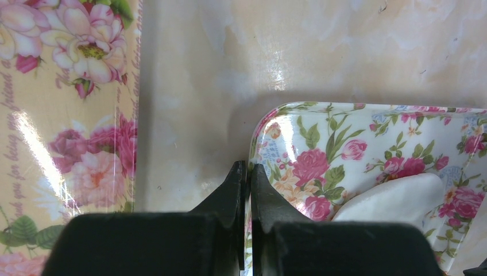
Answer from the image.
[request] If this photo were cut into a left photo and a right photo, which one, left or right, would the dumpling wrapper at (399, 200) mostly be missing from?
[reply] left
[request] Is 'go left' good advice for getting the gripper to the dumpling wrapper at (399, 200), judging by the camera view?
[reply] no
